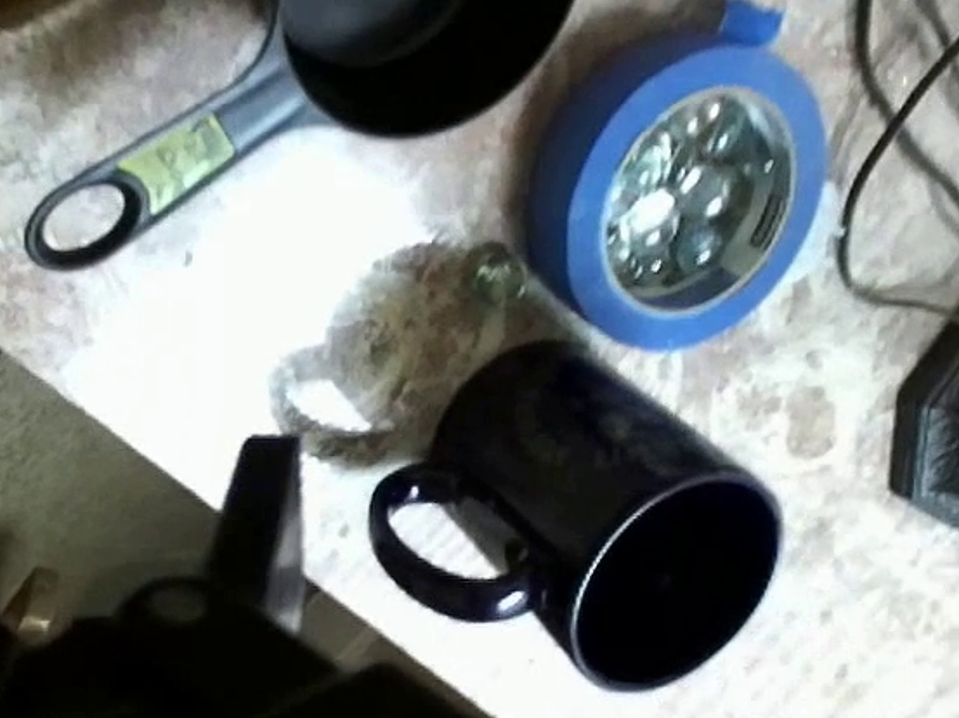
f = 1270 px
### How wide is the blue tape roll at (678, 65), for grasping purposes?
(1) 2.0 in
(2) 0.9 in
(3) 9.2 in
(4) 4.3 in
4

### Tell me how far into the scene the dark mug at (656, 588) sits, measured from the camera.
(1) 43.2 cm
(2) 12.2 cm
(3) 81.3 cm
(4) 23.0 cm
1

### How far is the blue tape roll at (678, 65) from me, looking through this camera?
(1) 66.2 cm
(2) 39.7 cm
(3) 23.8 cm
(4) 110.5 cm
2

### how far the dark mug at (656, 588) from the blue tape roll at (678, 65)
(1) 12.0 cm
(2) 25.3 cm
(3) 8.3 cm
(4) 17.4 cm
4

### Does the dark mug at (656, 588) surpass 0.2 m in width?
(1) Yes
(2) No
2

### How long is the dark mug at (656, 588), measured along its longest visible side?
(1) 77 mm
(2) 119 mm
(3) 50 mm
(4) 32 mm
2

